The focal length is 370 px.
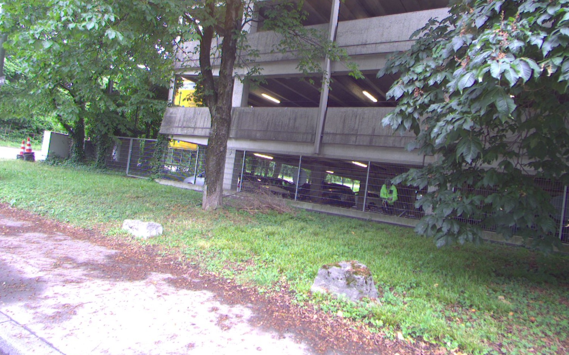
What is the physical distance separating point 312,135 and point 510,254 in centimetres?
696

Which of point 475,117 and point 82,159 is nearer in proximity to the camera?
point 475,117

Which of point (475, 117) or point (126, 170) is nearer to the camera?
point (475, 117)

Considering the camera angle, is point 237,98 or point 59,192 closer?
point 59,192

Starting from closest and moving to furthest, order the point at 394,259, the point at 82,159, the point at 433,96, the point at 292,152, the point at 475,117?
1. the point at 475,117
2. the point at 433,96
3. the point at 394,259
4. the point at 292,152
5. the point at 82,159

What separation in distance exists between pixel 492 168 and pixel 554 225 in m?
0.90

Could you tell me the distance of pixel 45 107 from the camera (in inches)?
571

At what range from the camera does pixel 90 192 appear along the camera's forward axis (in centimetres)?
1077

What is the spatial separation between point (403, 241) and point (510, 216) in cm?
291

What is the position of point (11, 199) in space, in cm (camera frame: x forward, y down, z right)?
(869, 48, -628)

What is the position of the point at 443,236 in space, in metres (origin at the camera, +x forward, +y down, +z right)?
(4.87, 0.75, 2.10)

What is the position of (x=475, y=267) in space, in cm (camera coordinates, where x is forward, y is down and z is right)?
(596, 140, 309)

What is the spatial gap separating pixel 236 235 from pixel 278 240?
789 millimetres

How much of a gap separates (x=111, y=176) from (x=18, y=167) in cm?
346

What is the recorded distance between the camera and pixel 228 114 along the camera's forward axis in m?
8.95

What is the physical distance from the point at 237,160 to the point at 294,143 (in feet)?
9.04

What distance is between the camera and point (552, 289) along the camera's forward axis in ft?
16.6

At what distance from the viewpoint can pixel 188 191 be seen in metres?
14.4

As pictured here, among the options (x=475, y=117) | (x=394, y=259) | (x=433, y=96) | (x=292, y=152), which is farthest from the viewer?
(x=292, y=152)

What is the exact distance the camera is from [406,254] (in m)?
6.31

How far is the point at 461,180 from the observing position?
513 centimetres

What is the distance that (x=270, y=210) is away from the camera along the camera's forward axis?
9618mm

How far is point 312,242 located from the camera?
251 inches
